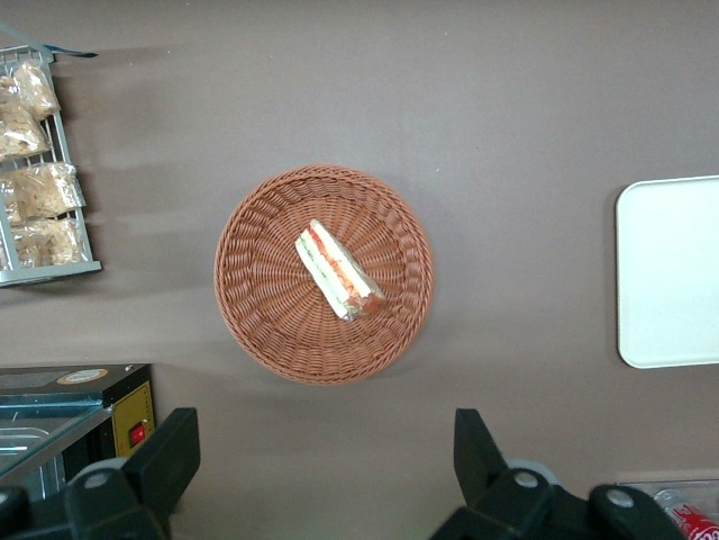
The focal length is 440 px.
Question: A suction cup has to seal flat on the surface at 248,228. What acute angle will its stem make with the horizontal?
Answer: 37°

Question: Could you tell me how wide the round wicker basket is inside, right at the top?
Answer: 27.5 cm

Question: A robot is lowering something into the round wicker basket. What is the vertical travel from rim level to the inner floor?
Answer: 4.5 cm

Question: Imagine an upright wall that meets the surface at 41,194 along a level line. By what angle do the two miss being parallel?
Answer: 78°

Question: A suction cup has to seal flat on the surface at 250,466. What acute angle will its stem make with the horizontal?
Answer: 90°

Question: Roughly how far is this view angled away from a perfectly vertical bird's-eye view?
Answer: 6°

